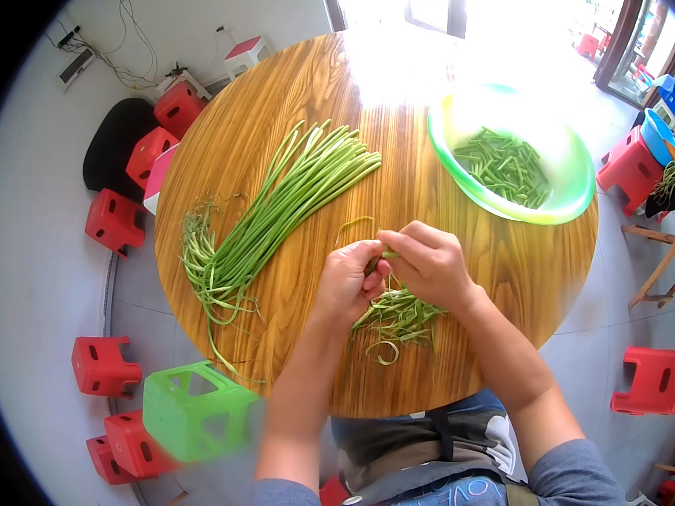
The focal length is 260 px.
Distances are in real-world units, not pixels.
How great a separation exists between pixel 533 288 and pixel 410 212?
0.23m

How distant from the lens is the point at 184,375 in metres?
0.91

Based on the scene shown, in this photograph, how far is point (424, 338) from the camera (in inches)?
12.84

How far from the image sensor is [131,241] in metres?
1.25

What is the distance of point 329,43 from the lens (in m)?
0.63

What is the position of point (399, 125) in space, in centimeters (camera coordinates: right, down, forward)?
(11.7, -25.4, 45.5)

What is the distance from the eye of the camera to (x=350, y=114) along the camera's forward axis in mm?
490

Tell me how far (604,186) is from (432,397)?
1782 mm

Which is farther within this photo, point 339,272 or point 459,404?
point 459,404

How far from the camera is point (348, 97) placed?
20.14 inches

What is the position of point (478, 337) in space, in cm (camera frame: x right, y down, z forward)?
(16.2, 9.9, 25.7)

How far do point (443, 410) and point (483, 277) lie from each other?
0.994 feet

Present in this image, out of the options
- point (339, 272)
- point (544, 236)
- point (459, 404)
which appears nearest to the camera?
point (339, 272)

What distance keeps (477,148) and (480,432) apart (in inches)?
22.01

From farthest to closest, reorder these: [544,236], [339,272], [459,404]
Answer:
[459,404] > [544,236] > [339,272]

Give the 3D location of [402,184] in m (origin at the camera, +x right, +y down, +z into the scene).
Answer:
(0.107, -0.114, 0.410)

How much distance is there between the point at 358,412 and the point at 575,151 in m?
0.55

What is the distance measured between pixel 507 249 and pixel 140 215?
67.84 inches

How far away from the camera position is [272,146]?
1.674ft

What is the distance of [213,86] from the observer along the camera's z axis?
186.4 cm

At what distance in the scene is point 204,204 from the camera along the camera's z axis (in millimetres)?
506

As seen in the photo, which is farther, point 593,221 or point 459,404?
point 459,404

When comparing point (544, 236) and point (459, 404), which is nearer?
point (544, 236)
